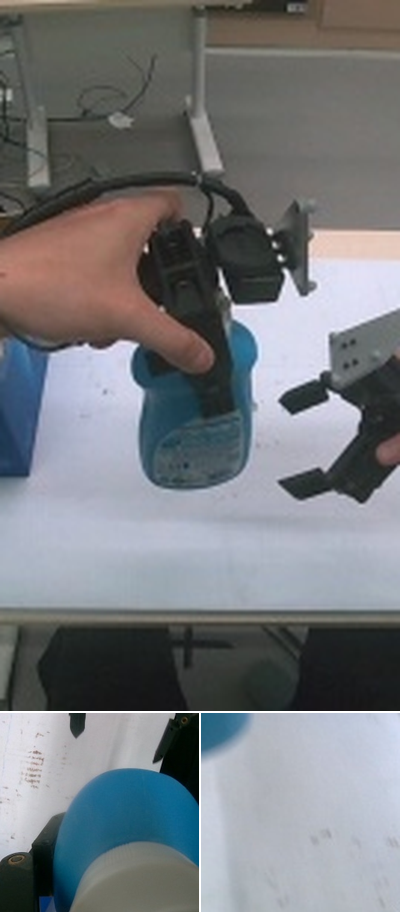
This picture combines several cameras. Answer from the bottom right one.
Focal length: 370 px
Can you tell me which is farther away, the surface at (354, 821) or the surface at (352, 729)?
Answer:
surface at (352, 729)
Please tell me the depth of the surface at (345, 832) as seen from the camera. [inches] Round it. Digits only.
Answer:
11
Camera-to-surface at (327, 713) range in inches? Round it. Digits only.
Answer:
14
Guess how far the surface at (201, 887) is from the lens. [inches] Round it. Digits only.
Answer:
10
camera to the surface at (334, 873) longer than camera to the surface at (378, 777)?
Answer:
No
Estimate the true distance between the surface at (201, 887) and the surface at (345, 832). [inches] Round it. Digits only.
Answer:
4
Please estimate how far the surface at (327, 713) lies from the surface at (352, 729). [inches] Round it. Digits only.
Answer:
1
